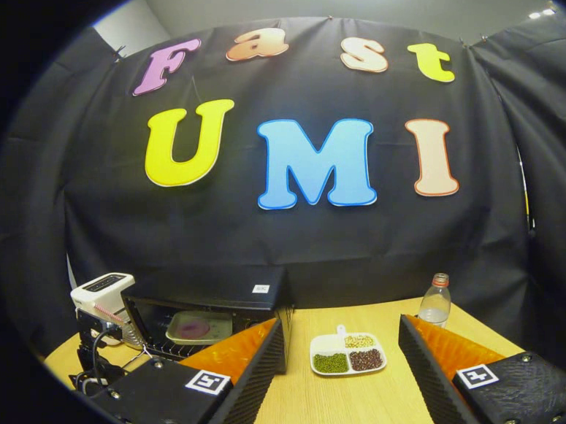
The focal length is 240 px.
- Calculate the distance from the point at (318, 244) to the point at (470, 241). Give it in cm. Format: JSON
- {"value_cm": 50.5}
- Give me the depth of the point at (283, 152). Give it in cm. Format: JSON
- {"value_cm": 61.2}
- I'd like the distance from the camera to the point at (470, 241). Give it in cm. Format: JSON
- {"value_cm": 56.4}
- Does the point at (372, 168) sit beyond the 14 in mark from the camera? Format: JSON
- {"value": true}
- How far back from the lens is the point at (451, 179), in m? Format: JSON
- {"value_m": 0.571}
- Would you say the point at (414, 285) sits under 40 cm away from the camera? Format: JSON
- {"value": false}
